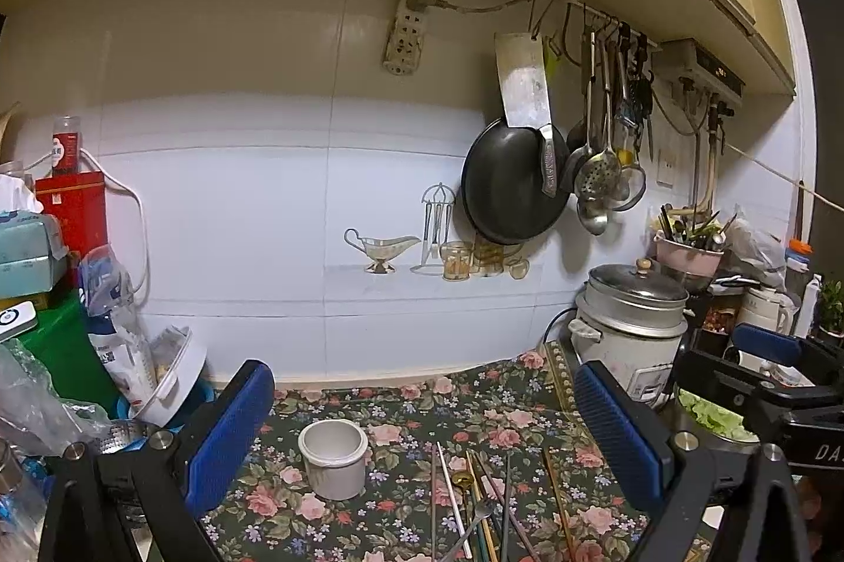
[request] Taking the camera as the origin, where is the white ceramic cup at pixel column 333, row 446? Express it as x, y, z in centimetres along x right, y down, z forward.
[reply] (-12.9, 26.3, 45.4)
